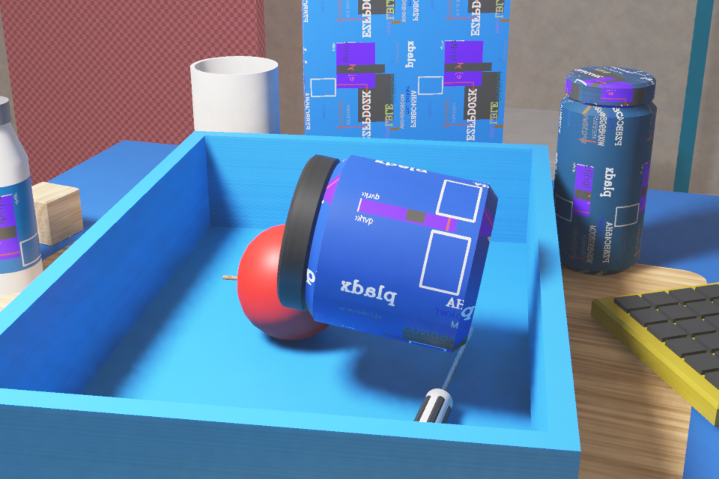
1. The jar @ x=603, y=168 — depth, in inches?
It's 25.2 in away.
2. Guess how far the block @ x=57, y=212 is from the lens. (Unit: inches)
28.4 in, roughly.
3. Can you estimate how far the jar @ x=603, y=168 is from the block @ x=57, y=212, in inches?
Roughly 15.3 in in a straight line.
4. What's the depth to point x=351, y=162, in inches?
19.2 in from the camera.
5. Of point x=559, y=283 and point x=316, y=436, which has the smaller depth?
Point x=316, y=436 is nearer.
